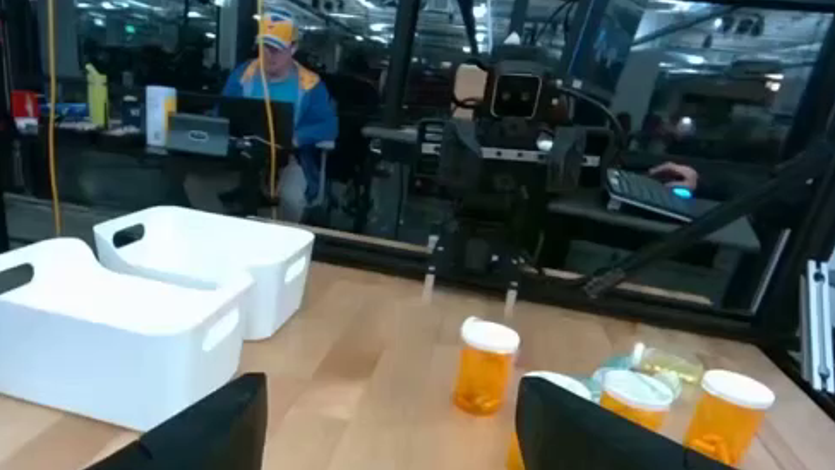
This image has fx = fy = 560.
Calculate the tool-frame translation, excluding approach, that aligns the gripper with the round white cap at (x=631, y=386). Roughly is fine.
Right by 7 inches, down by 5 inches.
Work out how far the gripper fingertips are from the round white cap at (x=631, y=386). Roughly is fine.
About 13 inches.
